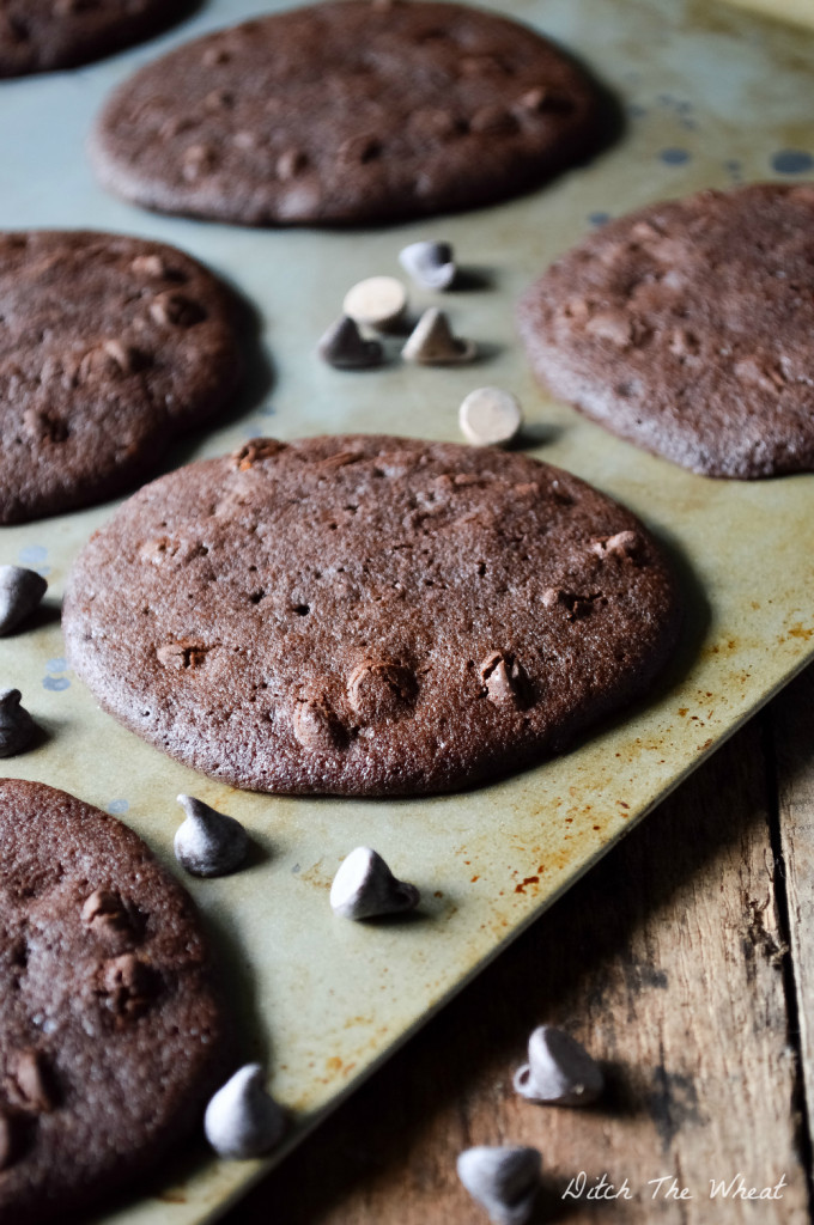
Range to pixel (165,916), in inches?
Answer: Roughly 8.0 in from the viewpoint.
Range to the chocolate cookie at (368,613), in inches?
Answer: Roughly 9.1 in from the viewpoint.
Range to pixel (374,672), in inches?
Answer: Roughly 8.8 in from the viewpoint.
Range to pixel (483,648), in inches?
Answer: Roughly 8.9 in from the viewpoint.
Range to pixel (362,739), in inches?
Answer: Roughly 8.6 in from the viewpoint.
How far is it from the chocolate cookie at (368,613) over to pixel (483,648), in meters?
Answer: Approximately 0.015 m.
